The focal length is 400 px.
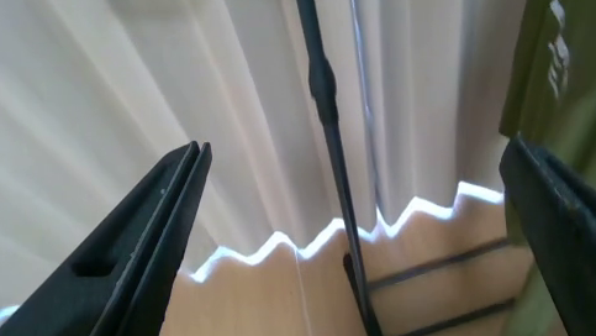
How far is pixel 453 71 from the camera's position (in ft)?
2.55

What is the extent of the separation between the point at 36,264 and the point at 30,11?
0.72 meters

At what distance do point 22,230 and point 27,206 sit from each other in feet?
0.30

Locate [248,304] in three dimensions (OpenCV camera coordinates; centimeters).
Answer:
(-14.1, 39.6, 117.2)

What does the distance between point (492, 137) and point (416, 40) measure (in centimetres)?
40.5

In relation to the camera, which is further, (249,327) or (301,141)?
(249,327)

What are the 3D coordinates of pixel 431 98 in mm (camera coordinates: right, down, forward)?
(280, -146, 825)

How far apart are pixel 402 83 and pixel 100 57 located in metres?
0.53

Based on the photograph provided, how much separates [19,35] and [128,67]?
15.0 centimetres

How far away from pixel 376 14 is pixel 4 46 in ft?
1.88

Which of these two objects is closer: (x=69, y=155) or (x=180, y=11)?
(x=180, y=11)

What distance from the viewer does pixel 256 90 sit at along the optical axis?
744mm

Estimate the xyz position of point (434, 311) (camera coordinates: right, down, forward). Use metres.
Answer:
(0.368, 0.385, 1.047)

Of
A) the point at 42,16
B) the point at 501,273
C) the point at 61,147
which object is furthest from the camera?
the point at 501,273

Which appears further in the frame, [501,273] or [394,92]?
[501,273]

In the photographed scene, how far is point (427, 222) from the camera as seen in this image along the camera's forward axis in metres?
1.21

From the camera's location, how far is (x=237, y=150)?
2.830ft

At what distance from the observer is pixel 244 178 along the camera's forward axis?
3.066 feet

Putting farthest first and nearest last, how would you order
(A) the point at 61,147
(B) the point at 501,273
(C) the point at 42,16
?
1. (B) the point at 501,273
2. (A) the point at 61,147
3. (C) the point at 42,16

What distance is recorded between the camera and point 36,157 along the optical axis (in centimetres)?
79.0

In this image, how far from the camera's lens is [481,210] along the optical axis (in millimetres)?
1190

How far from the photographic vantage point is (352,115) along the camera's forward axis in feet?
2.72

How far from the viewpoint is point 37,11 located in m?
0.59
